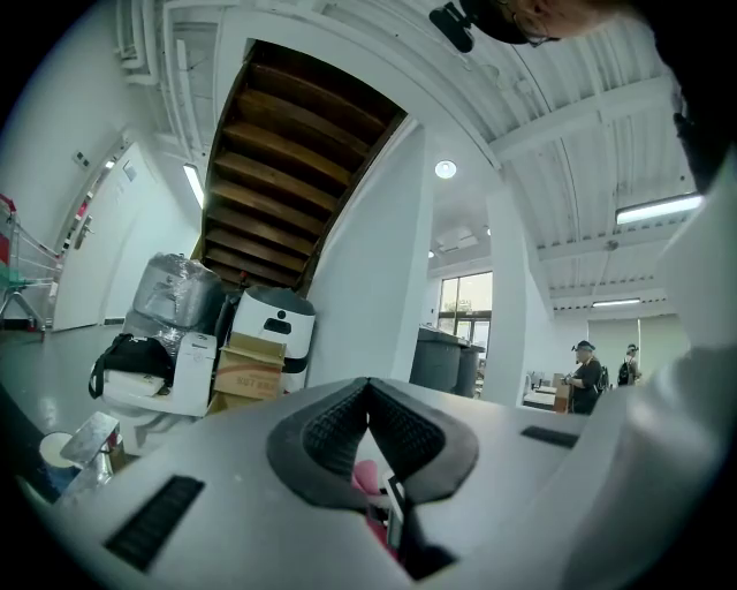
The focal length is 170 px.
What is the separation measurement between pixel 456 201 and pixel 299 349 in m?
5.59

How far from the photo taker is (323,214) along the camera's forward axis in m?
1.58

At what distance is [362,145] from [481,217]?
5318 millimetres

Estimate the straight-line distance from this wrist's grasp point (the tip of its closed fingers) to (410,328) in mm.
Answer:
531

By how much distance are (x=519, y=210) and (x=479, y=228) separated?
508.4cm

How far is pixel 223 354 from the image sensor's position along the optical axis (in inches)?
25.07

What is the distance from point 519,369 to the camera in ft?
2.60

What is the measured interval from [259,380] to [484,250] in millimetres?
7584

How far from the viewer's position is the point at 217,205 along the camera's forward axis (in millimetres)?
1286

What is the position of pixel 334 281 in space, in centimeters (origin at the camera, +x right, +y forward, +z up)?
(-26.9, 139.2, 9.7)

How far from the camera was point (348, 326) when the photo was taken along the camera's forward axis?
92.8 centimetres

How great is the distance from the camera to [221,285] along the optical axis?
1128 mm

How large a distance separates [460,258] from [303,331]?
7222 mm

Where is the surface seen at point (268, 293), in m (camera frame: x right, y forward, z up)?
(-0.620, 1.004, 0.002)

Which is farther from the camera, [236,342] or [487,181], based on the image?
[487,181]

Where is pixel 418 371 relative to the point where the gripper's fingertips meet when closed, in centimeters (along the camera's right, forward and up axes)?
(24.4, 68.8, -33.3)

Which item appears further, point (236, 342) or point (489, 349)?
point (489, 349)

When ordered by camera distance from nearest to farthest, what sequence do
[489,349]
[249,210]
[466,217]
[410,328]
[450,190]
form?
[410,328]
[489,349]
[249,210]
[450,190]
[466,217]

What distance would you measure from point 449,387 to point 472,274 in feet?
23.57

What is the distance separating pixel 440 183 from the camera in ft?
13.23

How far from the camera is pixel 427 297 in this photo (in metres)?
6.96

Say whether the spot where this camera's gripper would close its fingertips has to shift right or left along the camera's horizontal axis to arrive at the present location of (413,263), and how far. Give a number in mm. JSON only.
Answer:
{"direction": "right", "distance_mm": 172}

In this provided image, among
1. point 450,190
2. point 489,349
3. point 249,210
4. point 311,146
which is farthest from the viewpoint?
point 450,190

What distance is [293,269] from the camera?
191.2cm

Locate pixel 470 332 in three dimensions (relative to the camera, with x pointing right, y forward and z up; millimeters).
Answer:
(4072, 6206, -1541)

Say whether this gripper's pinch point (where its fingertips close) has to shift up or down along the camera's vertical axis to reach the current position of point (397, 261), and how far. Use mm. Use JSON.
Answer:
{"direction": "up", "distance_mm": 195}
